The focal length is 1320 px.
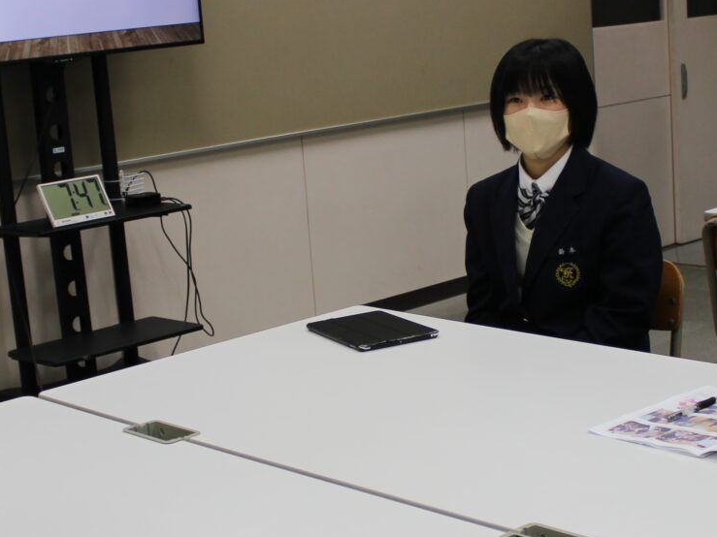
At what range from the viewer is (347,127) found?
515 centimetres

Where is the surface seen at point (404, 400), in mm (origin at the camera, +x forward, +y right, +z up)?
(2152, 74, -216)

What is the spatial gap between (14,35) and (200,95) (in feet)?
2.96

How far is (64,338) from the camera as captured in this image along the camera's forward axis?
165 inches

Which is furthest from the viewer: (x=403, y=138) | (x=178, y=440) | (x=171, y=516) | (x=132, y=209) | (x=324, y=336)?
(x=403, y=138)

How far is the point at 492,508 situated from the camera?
165 centimetres

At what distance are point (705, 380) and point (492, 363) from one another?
38 centimetres

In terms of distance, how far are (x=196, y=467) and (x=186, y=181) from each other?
113 inches

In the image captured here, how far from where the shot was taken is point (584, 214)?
288 cm

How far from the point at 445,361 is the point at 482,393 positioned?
0.22 meters

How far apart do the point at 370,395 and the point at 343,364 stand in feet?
0.71

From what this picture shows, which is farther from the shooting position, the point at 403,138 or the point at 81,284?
the point at 403,138

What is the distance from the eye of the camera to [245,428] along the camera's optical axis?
81.6 inches

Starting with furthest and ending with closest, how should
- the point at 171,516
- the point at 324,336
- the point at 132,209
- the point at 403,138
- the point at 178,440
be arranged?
the point at 403,138
the point at 132,209
the point at 324,336
the point at 178,440
the point at 171,516

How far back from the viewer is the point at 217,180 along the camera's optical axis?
15.7ft

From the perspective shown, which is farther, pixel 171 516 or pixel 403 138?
pixel 403 138

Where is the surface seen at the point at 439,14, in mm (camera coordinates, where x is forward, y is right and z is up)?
(5429, 332, 1038)

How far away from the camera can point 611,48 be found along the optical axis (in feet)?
21.0

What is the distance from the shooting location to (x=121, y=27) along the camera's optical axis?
4155 millimetres

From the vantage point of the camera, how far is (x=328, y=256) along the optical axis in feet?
17.0

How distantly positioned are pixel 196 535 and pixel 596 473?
529mm

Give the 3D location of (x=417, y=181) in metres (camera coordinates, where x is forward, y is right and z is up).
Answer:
(5.46, 0.24, 0.36)

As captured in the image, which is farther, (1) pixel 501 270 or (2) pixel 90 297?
(2) pixel 90 297
